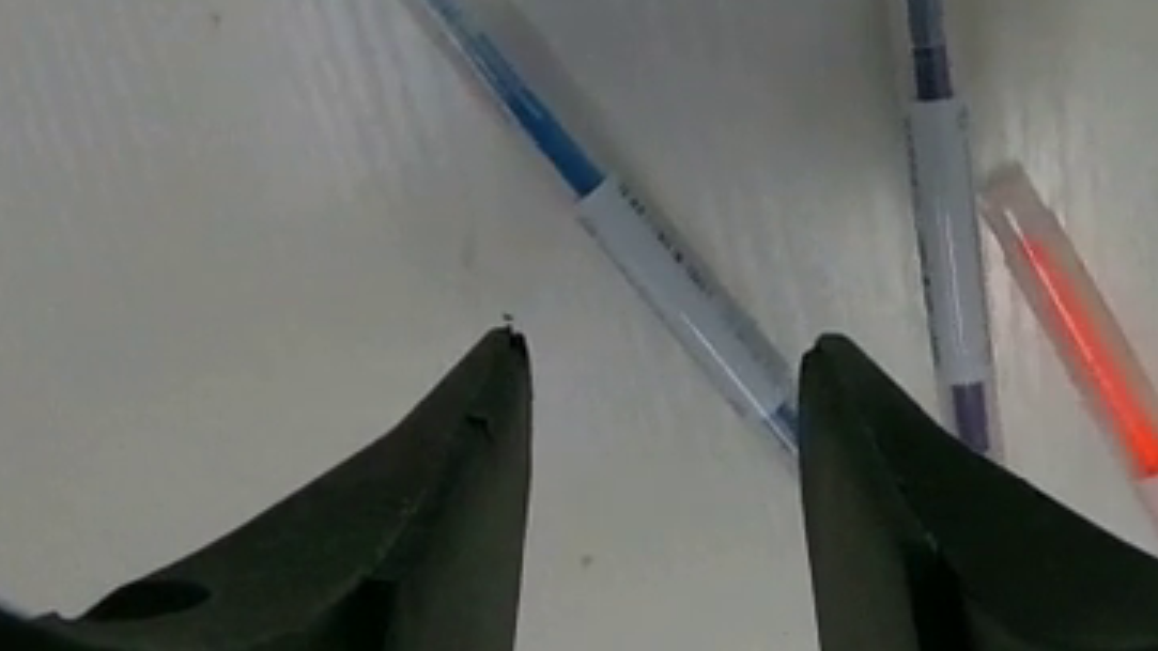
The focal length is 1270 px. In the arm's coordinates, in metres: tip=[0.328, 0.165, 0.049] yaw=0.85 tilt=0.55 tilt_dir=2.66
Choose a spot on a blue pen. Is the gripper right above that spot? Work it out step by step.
Blue pen: pixel (585, 187)
Spot straight below the gripper: (721, 199)
Gap right in the image: about -0.023 m
Gap up in the image: about 0.001 m
Image right, in the arm's axes = (cos(yaw), sin(yaw)) = (cos(0.85), sin(0.85)) = (0.660, 0.751)
Image up, in the arm's axes = (-sin(yaw), cos(yaw)) = (-0.751, 0.660)
Move = gap right * image right + gap up * image up = -0.023 * (0.660, 0.751) + 0.001 * (-0.751, 0.660) = (-0.016, -0.017) m
Goal = tip + move = (0.328, 0.165) + (-0.016, -0.017) = (0.312, 0.148) m
Distance to move = sqrt((-0.016)^2 + (-0.017)^2) = 0.023 m
Lined up (within 0.02 m)? 0.023 >= 0.02, so no
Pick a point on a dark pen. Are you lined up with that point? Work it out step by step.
Dark pen: pixel (931, 91)
Spot straight below the gripper: (721, 199)
Gap right in the image: about 0.033 m
Gap up in the image: about 0.020 m
Image right, in the arm's axes = (cos(yaw), sin(yaw)) = (cos(0.85), sin(0.85)) = (0.660, 0.751)
Image up, in the arm's axes = (-sin(yaw), cos(yaw)) = (-0.751, 0.660)
Move = gap right * image right + gap up * image up = 0.033 * (0.660, 0.751) + 0.020 * (-0.751, 0.660) = (0.007, 0.038) m
Goal = tip + move = (0.328, 0.165) + (0.007, 0.038) = (0.335, 0.203) m
Distance to move = sqrt(0.007^2 + 0.038^2) = 0.039 m
Lined up (within 0.02 m)? 0.039 >= 0.02, so no
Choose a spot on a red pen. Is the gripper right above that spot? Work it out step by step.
Red pen: pixel (1098, 363)
Spot straight below the gripper: (721, 199)
Gap right in the image: about 0.063 m
Gap up in the image: about -0.026 m
Image right, in the arm's axes = (cos(yaw), sin(yaw)) = (cos(0.85), sin(0.85)) = (0.660, 0.751)
Image up, in the arm's axes = (-sin(yaw), cos(yaw)) = (-0.751, 0.660)
Move = gap right * image right + gap up * image up = 0.063 * (0.660, 0.751) + (-0.026) * (-0.751, 0.660) = (0.061, 0.030) m
Goal = tip + move = (0.328, 0.165) + (0.061, 0.030) = (0.389, 0.195) m
Distance to move = sqrt(0.061^2 + 0.030^2) = 0.068 m
Lined up (within 0.02 m)? 0.068 >= 0.02, so no
